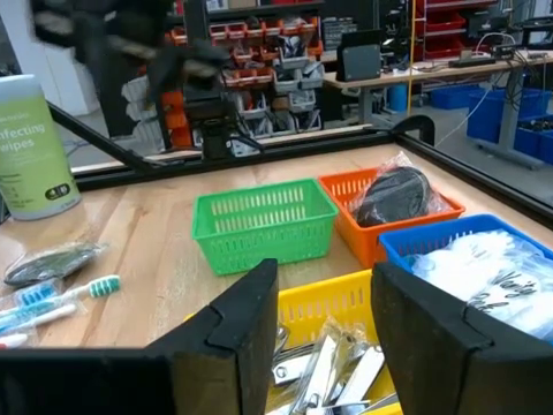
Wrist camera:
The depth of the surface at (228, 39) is 2.31 meters.
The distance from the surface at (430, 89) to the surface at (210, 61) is 5.01 meters.
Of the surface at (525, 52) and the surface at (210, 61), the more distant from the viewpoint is the surface at (525, 52).
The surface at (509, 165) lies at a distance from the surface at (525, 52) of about 0.89 meters.
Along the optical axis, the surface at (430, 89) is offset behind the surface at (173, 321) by 4.41 meters.
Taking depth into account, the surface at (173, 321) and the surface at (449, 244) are 0.26 meters apart.
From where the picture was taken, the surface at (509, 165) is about 3.08 meters away.
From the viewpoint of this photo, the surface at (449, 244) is 0.33 meters away.
